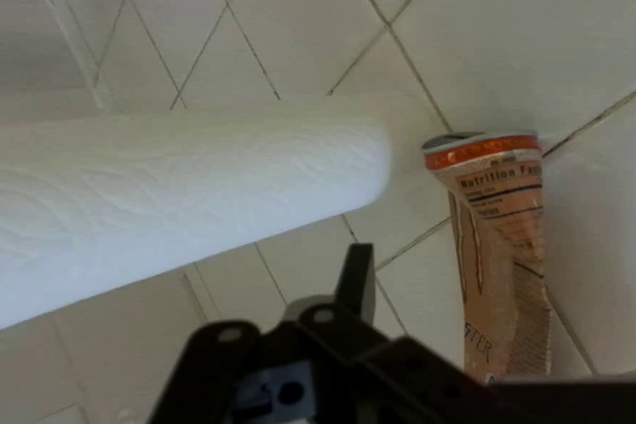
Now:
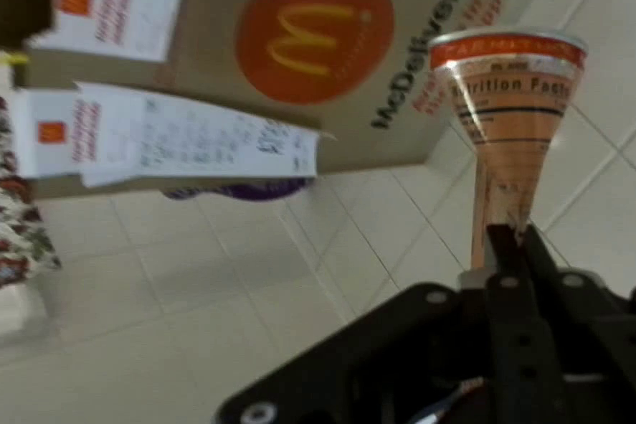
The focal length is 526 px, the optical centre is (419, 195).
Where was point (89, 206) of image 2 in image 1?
out of view
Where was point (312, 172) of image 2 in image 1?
out of view
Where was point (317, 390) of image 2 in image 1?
on the gripper
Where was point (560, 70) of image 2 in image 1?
moved
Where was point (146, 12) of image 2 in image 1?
out of view
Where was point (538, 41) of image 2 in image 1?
moved
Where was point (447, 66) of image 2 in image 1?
moved
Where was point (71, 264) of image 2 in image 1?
out of view
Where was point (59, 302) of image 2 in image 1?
out of view
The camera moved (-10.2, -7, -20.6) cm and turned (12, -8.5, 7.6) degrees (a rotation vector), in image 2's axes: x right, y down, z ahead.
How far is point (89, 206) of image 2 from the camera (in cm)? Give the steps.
Same point in image 1: out of view, so can't triangulate
Estimated depth ≈ 73.3 cm
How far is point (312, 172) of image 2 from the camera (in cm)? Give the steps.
Same point in image 1: out of view, so can't triangulate
Estimated depth ≈ 49.9 cm
